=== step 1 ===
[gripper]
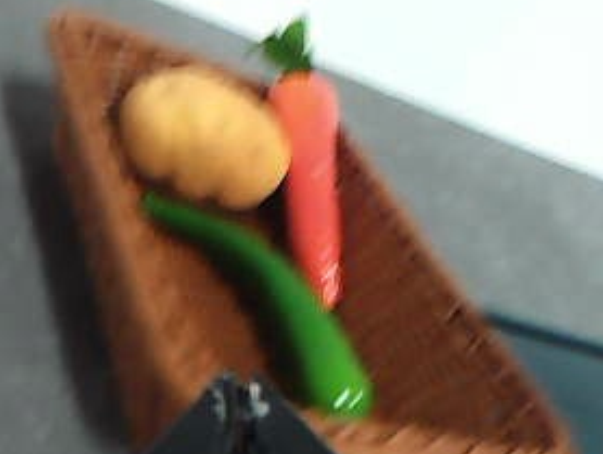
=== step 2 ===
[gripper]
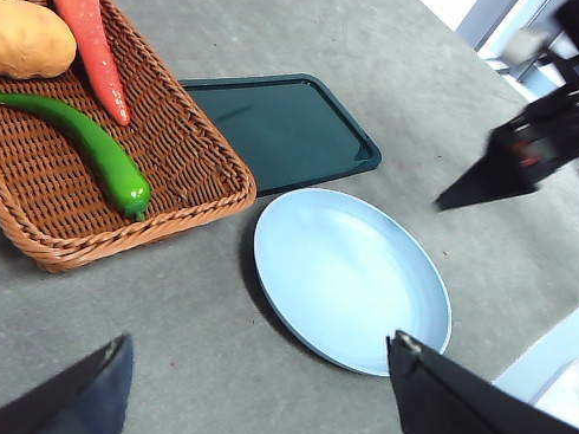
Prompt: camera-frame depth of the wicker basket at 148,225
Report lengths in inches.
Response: From the viewpoint of this photo, the wicker basket at 148,225 is 14.0 in away.

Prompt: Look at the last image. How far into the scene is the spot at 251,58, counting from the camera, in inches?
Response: The camera sees the spot at 251,58 at a depth of 26.8 in.

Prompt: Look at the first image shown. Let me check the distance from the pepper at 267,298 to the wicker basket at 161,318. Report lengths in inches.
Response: The straight-line distance between the pepper at 267,298 and the wicker basket at 161,318 is 4.9 in.

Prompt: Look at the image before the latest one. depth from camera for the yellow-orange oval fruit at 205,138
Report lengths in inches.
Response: The photo places the yellow-orange oval fruit at 205,138 at a depth of 19.2 in.

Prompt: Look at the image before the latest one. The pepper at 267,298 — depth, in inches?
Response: From where the picture was taken, the pepper at 267,298 is about 17.4 in away.

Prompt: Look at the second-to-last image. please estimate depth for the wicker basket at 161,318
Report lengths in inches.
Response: From the look of it, the wicker basket at 161,318 is 12.6 in from the camera.

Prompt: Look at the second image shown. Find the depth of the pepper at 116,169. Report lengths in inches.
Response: The photo places the pepper at 116,169 at a depth of 16.0 in.

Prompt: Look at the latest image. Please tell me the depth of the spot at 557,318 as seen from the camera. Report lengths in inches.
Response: The depth of the spot at 557,318 is 24.2 in.

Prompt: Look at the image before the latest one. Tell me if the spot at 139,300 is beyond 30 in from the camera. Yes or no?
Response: no

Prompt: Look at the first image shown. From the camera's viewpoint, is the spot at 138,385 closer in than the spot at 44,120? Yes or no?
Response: yes

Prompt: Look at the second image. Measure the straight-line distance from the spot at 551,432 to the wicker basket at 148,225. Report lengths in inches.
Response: The actual distance between the spot at 551,432 and the wicker basket at 148,225 is close to 12.0 in.

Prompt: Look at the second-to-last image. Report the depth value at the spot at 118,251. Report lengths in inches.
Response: The spot at 118,251 lies at roughly 13.9 in from the camera.

